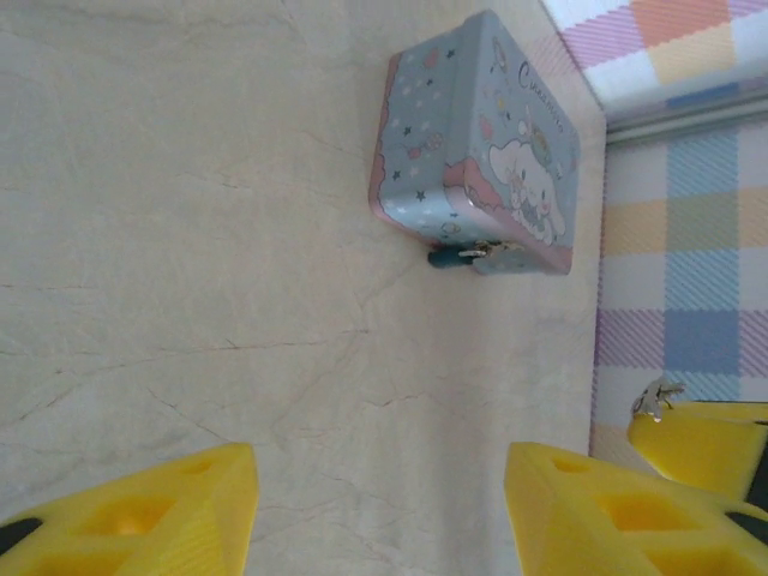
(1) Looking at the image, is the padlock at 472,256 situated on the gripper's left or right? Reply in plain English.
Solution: Relative to the gripper, the padlock at 472,256 is on the right.
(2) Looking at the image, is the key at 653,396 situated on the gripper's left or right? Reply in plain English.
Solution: Relative to the gripper, the key at 653,396 is on the right.
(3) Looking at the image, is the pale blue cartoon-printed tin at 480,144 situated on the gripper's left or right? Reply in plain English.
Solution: Relative to the gripper, the pale blue cartoon-printed tin at 480,144 is on the right.
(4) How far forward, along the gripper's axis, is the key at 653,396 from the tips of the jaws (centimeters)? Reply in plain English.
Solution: To be level with the key at 653,396, the gripper must still advance 7.2 centimeters.
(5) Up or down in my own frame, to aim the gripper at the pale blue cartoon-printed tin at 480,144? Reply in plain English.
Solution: To aim directly at the pale blue cartoon-printed tin at 480,144, the end effector must shift, in its own frame, up.
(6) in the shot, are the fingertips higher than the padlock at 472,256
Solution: No.
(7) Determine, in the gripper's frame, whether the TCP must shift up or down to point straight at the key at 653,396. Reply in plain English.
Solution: In the gripper frame, the vertical direction toward the key at 653,396 is down.
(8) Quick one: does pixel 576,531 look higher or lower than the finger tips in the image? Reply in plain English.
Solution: In the image, pixel 576,531 appears lower than the finger tips.
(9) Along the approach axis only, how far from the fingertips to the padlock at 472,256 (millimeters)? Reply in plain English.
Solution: Along where the gripper points, the separation between its tips and the padlock at 472,256 is 256 millimeters.
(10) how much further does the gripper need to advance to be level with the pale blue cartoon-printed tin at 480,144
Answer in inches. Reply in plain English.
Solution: The gripper's remaining advance to be level with the pale blue cartoon-printed tin at 480,144 is 8.4 inches.
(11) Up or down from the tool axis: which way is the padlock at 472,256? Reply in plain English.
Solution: In the gripper's own frame, pointing straight at the padlock at 472,256 requires the gripper to move down.
